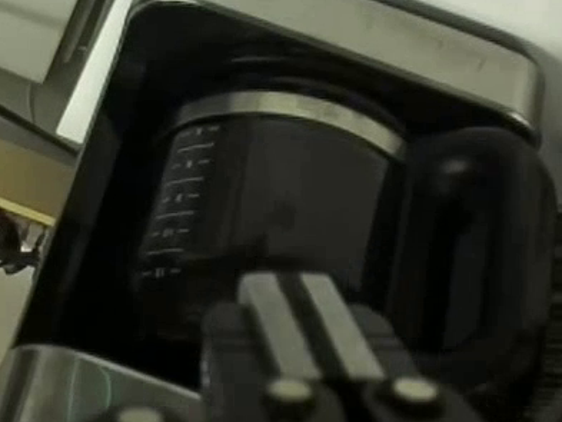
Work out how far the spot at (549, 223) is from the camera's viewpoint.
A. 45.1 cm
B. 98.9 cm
A.

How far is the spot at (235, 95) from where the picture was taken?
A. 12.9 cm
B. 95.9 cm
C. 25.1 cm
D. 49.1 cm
D.

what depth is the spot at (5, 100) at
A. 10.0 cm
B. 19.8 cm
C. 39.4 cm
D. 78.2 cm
D.

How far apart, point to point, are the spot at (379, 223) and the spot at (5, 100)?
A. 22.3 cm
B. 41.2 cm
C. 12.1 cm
B.

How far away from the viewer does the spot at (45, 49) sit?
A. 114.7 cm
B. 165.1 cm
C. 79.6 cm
C.

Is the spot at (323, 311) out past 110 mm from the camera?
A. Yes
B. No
A.

